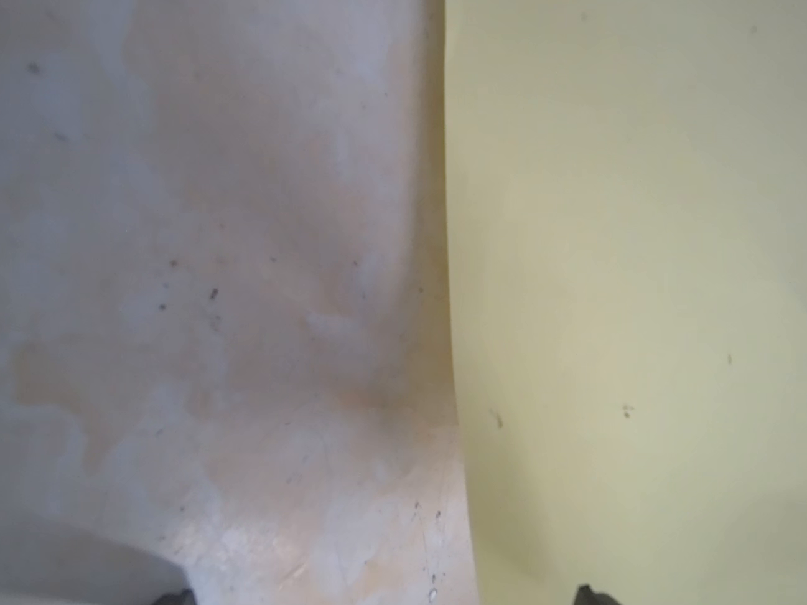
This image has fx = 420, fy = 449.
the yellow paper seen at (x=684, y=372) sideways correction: 4in right.
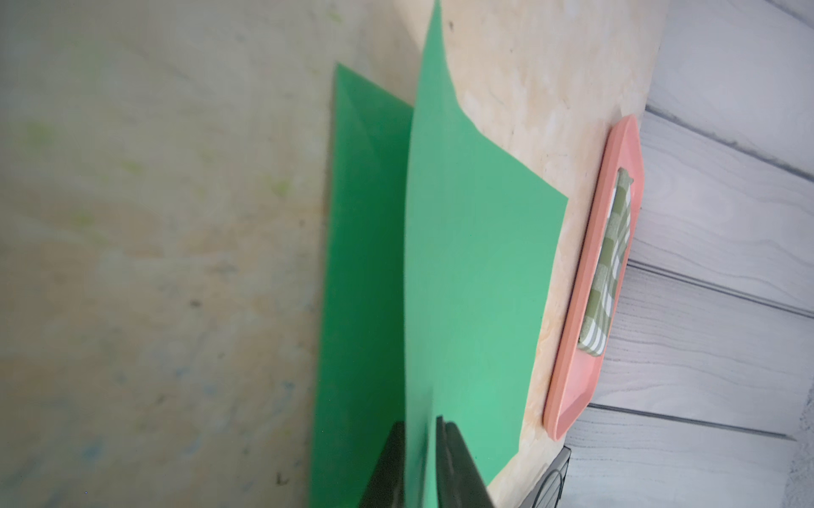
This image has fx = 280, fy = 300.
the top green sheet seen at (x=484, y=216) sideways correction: 1in right.
